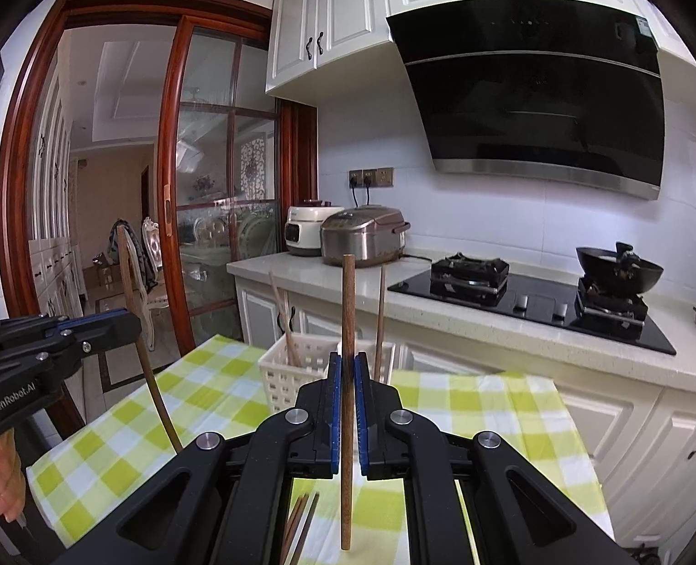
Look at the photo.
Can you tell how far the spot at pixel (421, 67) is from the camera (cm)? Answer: Estimated at 71 centimeters.
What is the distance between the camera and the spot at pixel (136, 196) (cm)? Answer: 396 centimeters.
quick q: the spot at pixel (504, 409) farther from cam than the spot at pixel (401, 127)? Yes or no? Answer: no
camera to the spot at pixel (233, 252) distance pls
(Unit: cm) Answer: 136 centimeters, roughly.
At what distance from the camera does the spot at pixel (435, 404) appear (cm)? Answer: Roughly 43 centimeters.
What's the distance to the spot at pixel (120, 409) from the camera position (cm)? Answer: The depth is 35 centimeters.
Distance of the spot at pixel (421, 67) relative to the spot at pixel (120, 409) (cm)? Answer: Around 122 centimeters.
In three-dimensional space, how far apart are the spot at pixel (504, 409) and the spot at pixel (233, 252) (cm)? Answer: That's roughly 134 centimeters.
